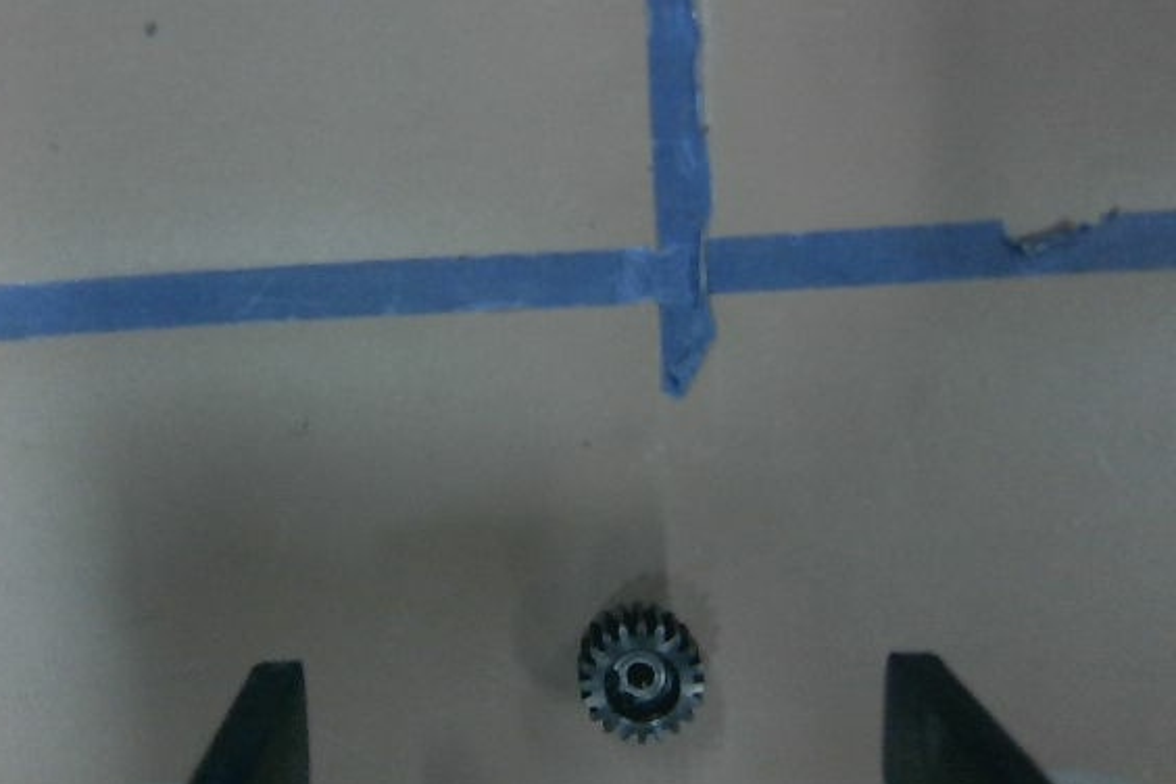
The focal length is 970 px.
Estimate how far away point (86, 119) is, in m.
0.175
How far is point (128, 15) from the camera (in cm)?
17.3
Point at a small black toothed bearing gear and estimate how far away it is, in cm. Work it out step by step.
Pixel: (641, 668)
Edge pixels: (629, 608), (651, 737)
Apparent size = √((651 - 629)² + (737 - 608)²) = 131 px
Actual size ≈ 2.2 cm
Distance = focal length × actual size / apparent size = 970 × 2.2 / 131 = 16.3 cm
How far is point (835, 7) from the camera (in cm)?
16.5
